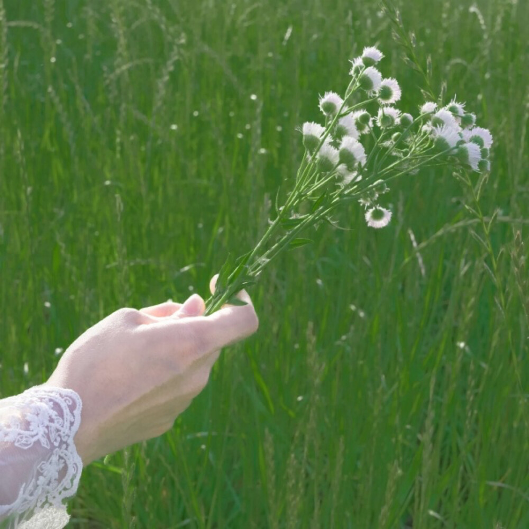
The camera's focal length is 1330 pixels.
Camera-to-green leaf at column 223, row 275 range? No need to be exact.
805 mm
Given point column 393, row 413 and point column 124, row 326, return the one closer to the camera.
point column 124, row 326
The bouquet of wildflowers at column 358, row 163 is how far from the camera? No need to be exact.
790 mm
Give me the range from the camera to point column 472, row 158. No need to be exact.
795 mm
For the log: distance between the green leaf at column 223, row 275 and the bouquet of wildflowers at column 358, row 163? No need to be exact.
105 mm
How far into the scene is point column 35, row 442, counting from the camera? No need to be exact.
725 mm
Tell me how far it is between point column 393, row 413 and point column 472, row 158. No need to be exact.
298 mm
